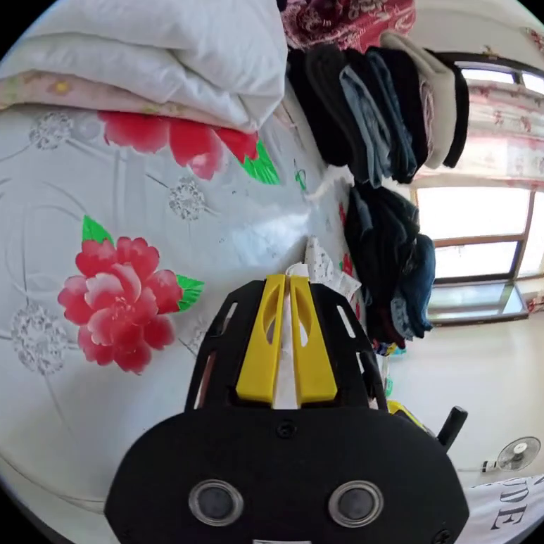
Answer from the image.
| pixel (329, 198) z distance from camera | 0.485 m |
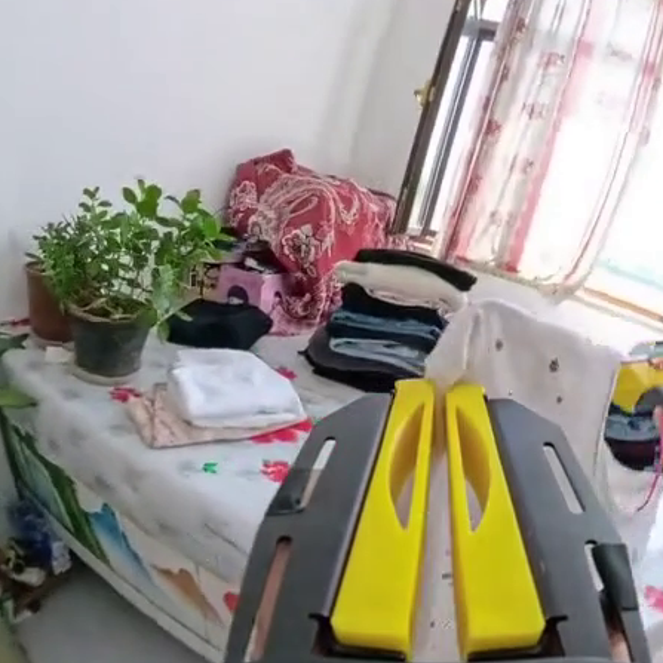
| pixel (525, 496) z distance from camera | 0.074 m |
